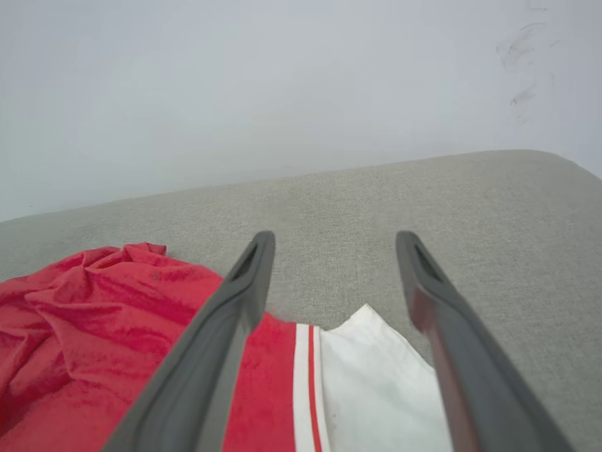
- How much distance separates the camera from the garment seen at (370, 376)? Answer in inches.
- 7.9in
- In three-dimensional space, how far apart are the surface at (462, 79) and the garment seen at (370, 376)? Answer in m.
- 0.545m
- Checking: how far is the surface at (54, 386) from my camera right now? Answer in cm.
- 23.1cm
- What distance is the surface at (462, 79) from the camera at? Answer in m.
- 0.520m
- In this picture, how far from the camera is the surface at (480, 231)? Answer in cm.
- 29.0cm
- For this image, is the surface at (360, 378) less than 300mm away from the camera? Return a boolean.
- true
